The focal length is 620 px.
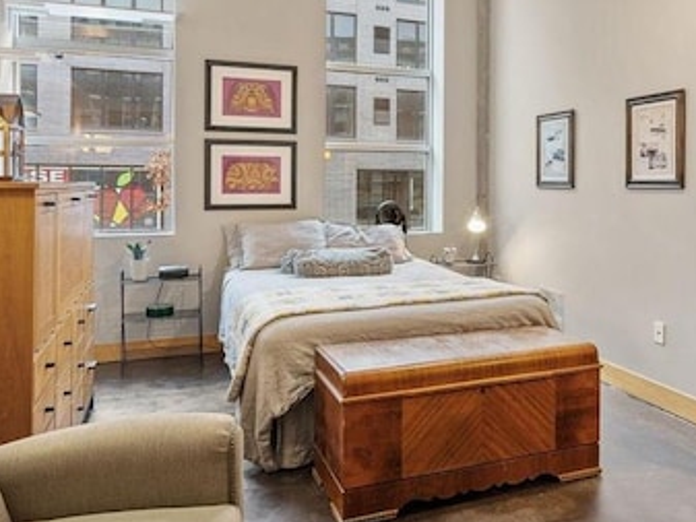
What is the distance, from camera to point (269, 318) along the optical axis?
292 cm

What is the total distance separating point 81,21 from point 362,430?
384 cm

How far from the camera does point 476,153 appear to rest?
216 inches

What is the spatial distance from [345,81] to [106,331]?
107 inches

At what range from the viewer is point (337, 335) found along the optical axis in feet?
9.50

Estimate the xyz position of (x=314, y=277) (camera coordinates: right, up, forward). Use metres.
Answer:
(-0.20, -0.09, 4.10)

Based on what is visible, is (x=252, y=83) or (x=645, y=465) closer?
(x=645, y=465)

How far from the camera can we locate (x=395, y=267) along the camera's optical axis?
4536 mm

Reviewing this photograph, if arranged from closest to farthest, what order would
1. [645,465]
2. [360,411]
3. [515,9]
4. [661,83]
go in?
[360,411] → [645,465] → [661,83] → [515,9]

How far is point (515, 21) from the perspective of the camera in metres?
4.85

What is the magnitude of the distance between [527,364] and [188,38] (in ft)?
11.8

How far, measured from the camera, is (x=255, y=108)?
4960 millimetres

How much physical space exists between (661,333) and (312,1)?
11.9 ft

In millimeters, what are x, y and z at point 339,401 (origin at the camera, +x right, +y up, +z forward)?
(-19, -526, 2459)

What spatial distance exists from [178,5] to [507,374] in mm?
3756

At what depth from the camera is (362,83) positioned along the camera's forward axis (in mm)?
5292

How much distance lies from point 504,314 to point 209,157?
111 inches

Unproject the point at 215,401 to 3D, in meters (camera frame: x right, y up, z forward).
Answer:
(-0.76, -0.81, 3.89)

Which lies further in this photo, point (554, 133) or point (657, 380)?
point (554, 133)

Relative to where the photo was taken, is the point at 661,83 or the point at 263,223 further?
the point at 263,223

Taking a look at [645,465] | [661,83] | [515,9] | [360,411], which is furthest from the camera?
[515,9]

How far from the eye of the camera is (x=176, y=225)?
4.91 m

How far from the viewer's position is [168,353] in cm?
494
